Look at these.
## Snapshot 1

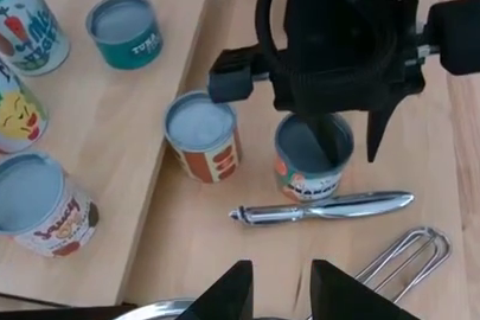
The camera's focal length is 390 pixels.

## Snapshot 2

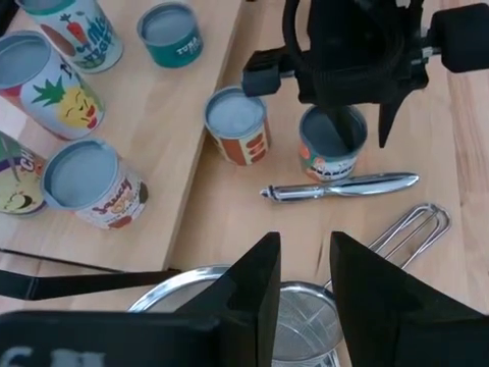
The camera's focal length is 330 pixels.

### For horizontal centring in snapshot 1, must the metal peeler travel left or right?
left

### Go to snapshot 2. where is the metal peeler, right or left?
right

